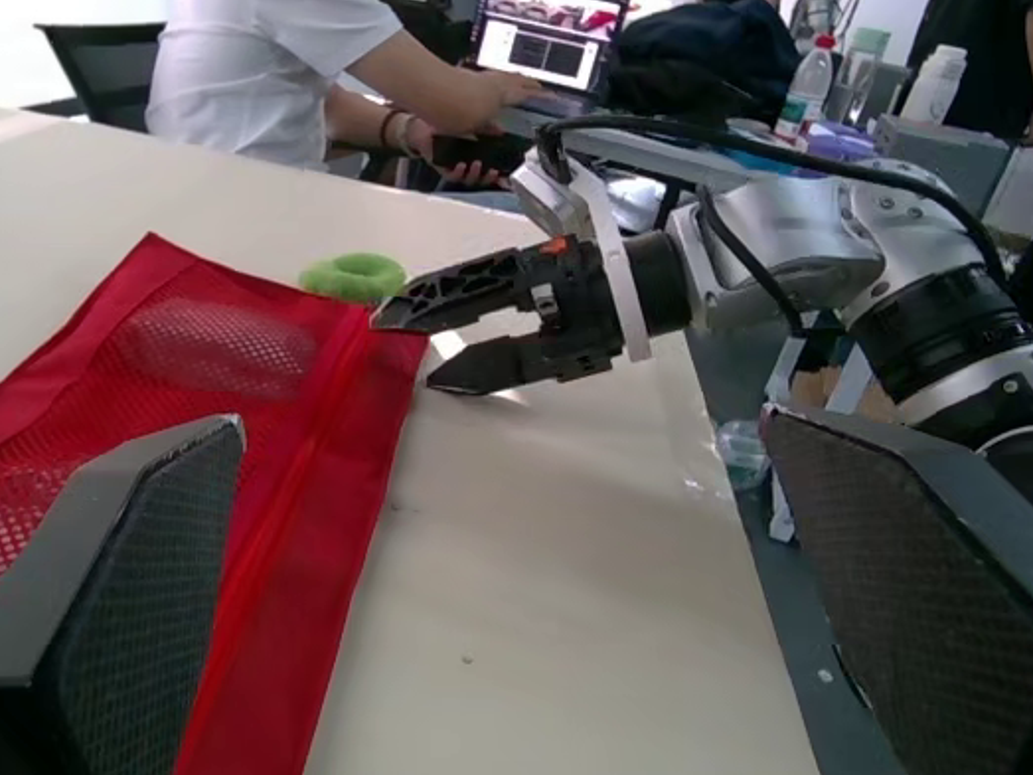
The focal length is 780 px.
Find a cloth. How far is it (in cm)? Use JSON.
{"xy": [275, 4], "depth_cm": 93.1}
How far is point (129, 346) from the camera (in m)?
0.36
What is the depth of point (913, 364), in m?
0.32
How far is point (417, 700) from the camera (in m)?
0.25
